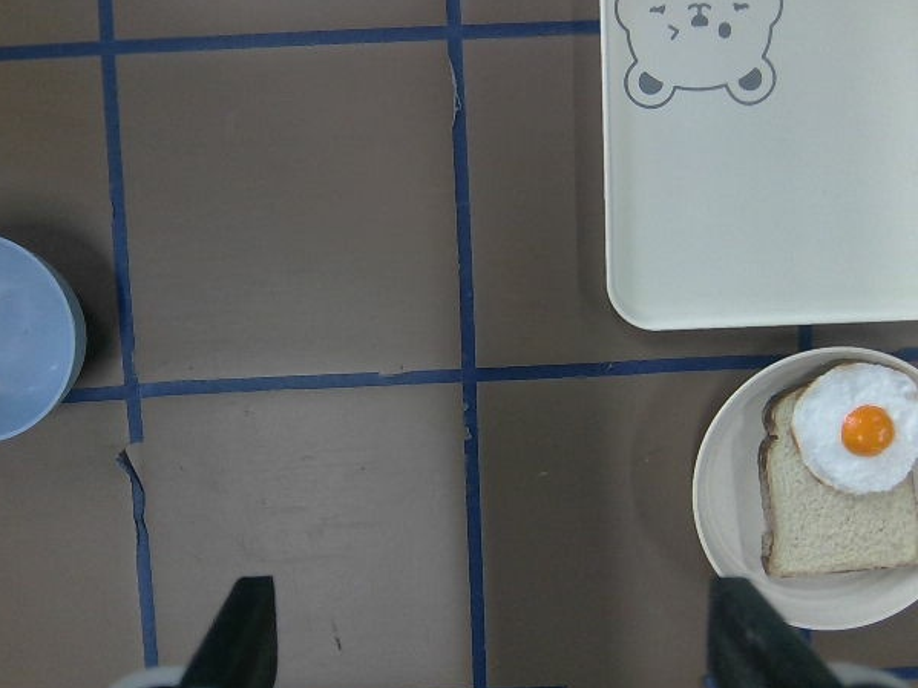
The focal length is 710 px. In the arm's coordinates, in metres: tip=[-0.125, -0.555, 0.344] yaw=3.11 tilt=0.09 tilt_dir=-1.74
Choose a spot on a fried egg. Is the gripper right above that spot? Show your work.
Fried egg: pixel (854, 420)
Spot straight below the gripper: (447, 408)
Gap right in the image ≈ 0.273 m
Gap up in the image ≈ -0.009 m
Image right, in the arm's axes = (cos(yaw), sin(yaw)) = (cos(3.11), sin(3.11)) = (-1.000, 0.032)
Image up, in the arm's axes = (-sin(yaw), cos(yaw)) = (-0.032, -1.000)
Move = gap right · image right + gap up · image up = 0.273 · (-1.000, 0.032) + (-0.009) · (-0.032, -1.000) = (-0.273, 0.018) m
Target = tip + move = (-0.125, -0.555) + (-0.273, 0.018) = (-0.398, -0.537) m
Length of the move = √((-0.273)² + 0.018²) = 0.274 m
Lined up (within 0.02 m)? 0.274 ≥ 0.02, so no
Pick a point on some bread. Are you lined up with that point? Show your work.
Bread: pixel (823, 529)
Spot straight below the gripper: (447, 408)
Gap right in the image ≈ 0.259 m
Gap up in the image ≈ -0.087 m
Image right, in the arm's axes = (cos(yaw), sin(yaw)) = (cos(3.11), sin(3.11)) = (-1.000, 0.032)
Image up, in the arm's axes = (-sin(yaw), cos(yaw)) = (-0.032, -1.000)
Move = gap right · image right + gap up · image up = 0.259 · (-1.000, 0.032) + (-0.087) · (-0.032, -1.000) = (-0.256, 0.095) m
Target = tip + move = (-0.125, -0.555) + (-0.256, 0.095) = (-0.381, -0.460) m
Length of the move = √((-0.256)² + 0.095²) = 0.273 m
Lined up (within 0.02 m)? 0.273 ≥ 0.02, so no
